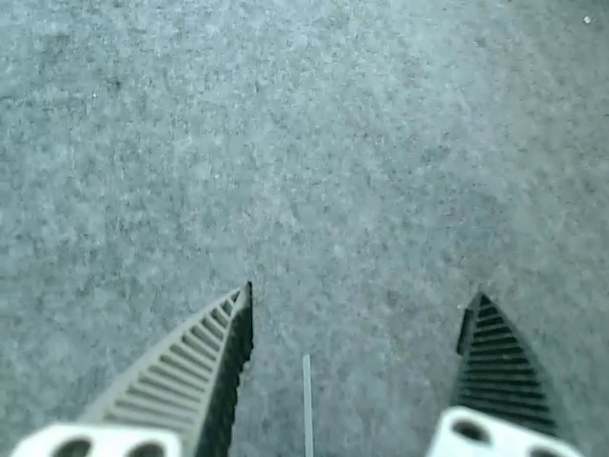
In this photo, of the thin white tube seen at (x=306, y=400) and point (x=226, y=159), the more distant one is point (x=226, y=159).
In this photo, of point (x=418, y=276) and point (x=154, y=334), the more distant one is point (x=418, y=276).
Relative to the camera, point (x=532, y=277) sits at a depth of 22 cm.
